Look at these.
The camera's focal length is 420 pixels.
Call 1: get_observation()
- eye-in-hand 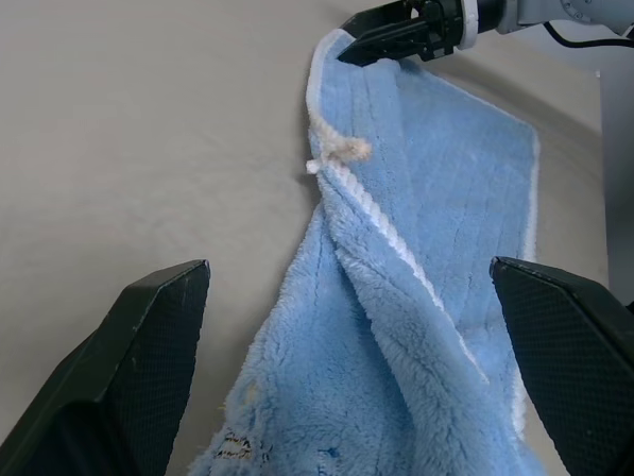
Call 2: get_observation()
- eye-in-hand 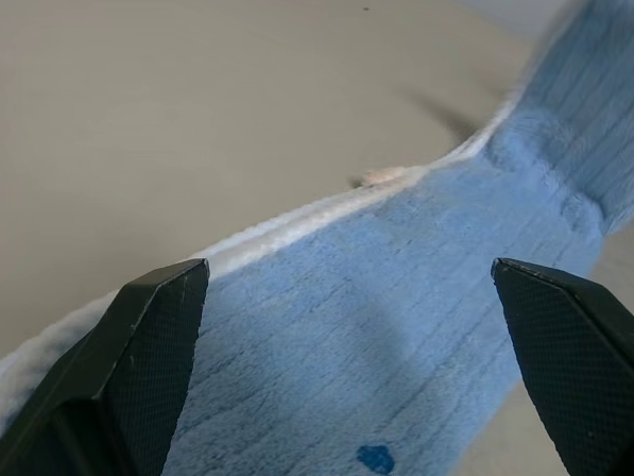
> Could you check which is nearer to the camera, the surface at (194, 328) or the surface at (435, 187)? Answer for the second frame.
The surface at (194, 328)
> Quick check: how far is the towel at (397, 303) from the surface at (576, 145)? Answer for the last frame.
Around 151 mm
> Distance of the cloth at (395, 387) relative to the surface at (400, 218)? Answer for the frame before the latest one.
Around 83 mm
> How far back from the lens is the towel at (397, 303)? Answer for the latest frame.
Around 150 mm
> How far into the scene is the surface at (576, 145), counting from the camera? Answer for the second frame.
Around 223 mm
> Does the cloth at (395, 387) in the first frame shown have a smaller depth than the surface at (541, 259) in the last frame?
Yep
